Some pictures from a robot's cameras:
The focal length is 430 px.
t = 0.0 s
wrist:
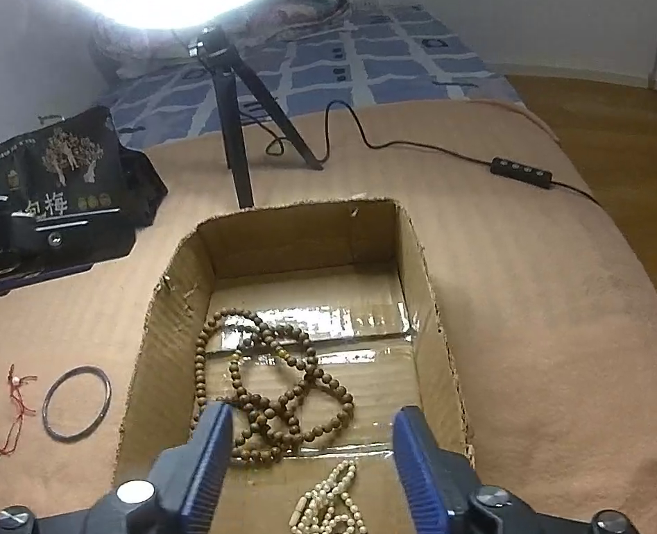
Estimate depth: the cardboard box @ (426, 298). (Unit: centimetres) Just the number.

25.1

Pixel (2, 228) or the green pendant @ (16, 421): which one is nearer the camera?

pixel (2, 228)

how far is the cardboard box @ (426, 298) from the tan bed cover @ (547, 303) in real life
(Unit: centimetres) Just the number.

12.5

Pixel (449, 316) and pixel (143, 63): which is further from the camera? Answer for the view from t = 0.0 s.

pixel (143, 63)

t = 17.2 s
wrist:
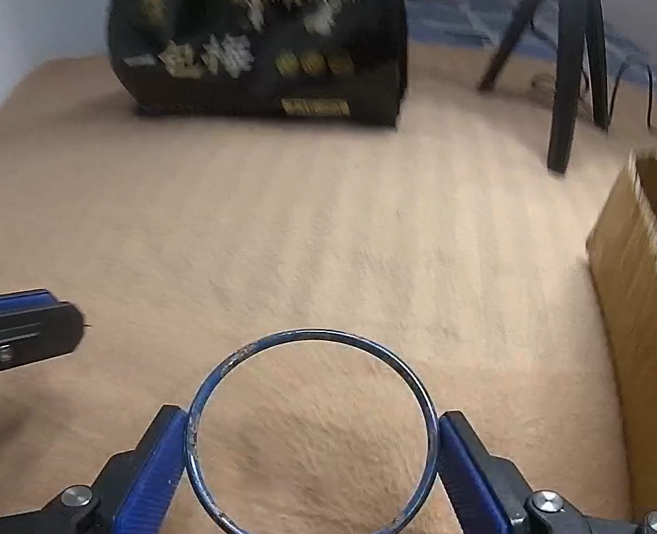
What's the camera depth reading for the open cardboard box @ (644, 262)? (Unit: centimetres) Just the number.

12.3

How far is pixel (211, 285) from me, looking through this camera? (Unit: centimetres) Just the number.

19.1

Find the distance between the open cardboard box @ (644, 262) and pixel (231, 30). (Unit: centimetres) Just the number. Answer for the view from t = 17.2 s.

28.7

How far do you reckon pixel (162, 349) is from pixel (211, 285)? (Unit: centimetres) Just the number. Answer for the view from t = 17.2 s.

3.9

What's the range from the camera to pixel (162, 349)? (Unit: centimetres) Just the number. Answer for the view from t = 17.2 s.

16.7

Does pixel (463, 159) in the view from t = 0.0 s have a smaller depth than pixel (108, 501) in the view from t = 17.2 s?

No.

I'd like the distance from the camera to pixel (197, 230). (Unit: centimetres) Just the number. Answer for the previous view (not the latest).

32.1

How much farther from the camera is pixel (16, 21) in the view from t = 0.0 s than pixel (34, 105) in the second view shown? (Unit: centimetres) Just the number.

29.2

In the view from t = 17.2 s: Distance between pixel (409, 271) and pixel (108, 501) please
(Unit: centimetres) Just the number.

15.6

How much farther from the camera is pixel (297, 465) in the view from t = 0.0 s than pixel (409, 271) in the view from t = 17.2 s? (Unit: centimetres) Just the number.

4.0

